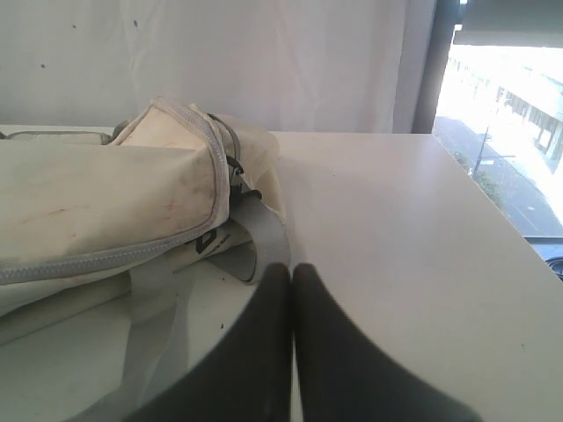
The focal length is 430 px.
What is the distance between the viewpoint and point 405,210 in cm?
53.2

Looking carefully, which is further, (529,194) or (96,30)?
(529,194)

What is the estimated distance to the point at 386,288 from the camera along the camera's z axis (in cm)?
40.4

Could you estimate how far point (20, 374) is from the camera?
30.4 cm

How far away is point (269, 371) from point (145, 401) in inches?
10.31

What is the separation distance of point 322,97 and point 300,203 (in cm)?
25.7

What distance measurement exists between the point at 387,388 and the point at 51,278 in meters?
0.322

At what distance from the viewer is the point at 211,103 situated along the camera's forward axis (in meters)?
0.717

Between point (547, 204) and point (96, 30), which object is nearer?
point (96, 30)

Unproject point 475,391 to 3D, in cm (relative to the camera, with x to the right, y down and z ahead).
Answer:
(13.8, 14.2, 31.0)

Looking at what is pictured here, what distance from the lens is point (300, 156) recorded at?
26.02 inches

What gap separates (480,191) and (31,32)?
69.2 centimetres

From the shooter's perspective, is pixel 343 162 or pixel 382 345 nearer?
pixel 382 345

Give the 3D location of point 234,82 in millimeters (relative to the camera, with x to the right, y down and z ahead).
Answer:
(-74, -177, 699)

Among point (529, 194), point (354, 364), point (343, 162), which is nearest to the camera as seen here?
point (354, 364)

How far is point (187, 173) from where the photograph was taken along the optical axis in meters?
0.376

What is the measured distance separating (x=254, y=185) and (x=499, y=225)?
11.45 inches

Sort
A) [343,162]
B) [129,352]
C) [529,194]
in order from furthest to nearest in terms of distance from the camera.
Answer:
[529,194], [343,162], [129,352]

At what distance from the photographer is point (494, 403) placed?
302mm

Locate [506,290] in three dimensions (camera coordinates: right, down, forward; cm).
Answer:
(21.1, 9.2, 41.0)

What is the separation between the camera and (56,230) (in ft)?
1.091

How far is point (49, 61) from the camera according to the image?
68.5 centimetres

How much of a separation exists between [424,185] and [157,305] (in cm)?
39.1
